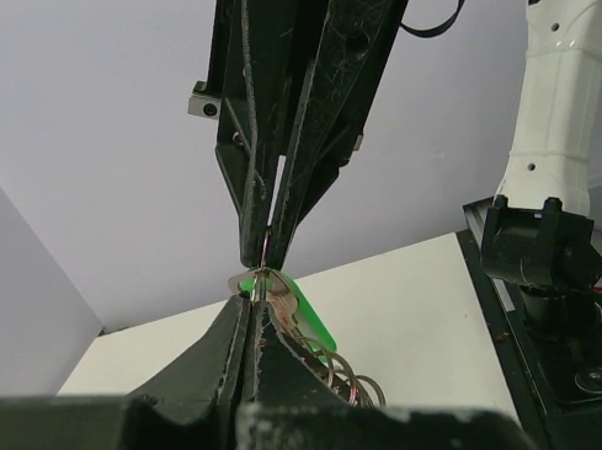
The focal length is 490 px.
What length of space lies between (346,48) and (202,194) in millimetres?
671

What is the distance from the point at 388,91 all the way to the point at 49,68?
515 mm

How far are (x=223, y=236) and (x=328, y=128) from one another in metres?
0.700

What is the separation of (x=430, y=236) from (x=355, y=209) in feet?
0.432

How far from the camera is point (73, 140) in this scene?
78.7 cm

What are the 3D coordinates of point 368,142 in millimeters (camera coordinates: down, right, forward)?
(-124, 100, 745)

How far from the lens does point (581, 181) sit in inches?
16.83

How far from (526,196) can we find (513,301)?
0.577 ft

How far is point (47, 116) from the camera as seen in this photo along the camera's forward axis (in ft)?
2.531

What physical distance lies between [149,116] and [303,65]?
64.4cm

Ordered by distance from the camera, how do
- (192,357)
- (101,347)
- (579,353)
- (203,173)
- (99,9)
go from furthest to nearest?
(101,347) > (203,173) > (99,9) > (579,353) > (192,357)

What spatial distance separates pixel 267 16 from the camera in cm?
16.1

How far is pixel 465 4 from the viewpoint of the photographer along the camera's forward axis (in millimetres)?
647

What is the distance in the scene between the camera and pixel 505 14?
2.130 feet

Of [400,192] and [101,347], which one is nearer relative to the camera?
[400,192]

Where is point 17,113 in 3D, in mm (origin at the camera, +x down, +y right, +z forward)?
(-184, -467, 774)

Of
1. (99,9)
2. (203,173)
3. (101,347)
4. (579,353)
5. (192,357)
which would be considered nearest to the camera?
(192,357)

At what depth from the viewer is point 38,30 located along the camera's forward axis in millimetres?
707

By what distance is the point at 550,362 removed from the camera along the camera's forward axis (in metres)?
0.465

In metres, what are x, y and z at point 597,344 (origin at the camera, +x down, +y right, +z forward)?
(0.113, 0.276, 0.462)

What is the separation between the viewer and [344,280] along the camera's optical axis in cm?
74.8

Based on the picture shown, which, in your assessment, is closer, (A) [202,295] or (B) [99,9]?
(B) [99,9]
